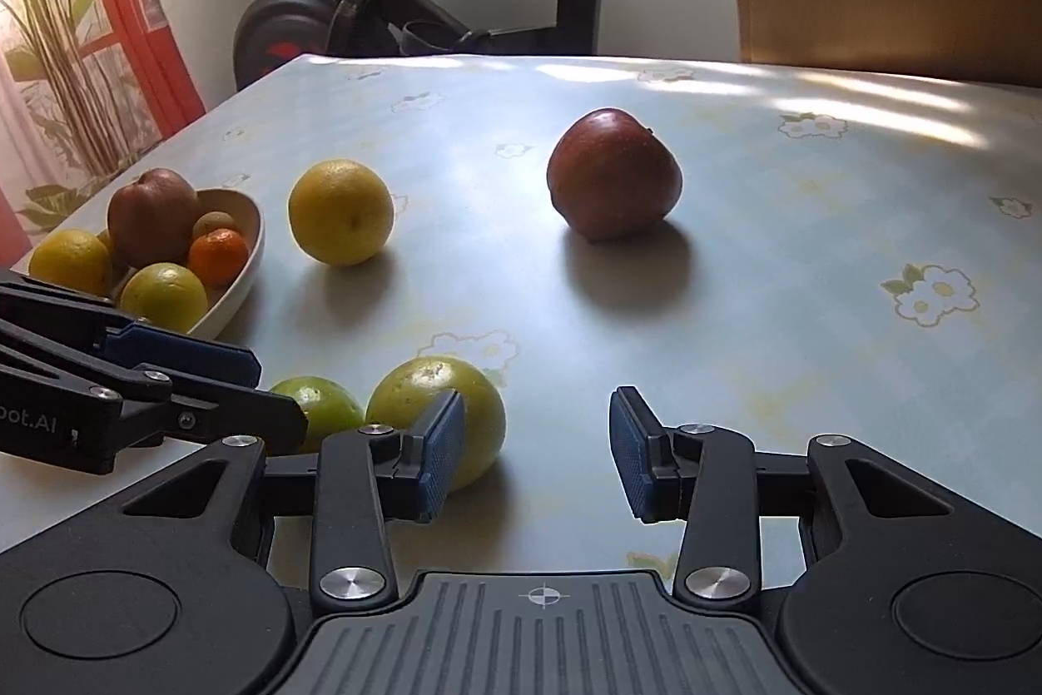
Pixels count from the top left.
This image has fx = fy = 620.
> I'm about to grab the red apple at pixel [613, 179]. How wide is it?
5.6cm
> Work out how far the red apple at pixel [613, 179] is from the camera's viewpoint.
26.7cm
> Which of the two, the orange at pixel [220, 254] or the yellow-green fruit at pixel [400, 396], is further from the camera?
The orange
